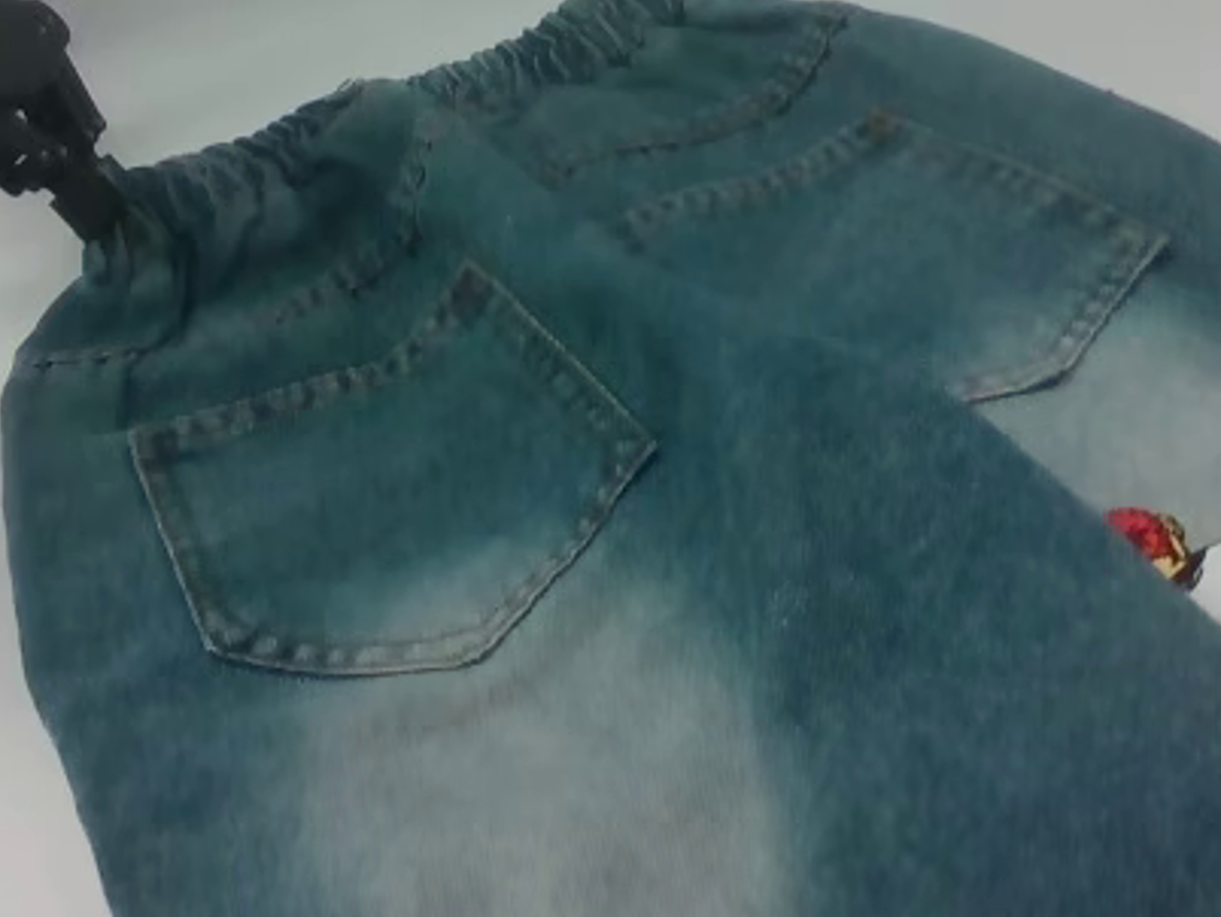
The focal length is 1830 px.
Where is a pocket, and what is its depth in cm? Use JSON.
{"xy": [372, 517], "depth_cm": 45.7}
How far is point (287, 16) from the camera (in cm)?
79.5
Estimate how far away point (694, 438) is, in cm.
43.9
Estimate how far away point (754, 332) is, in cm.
45.3
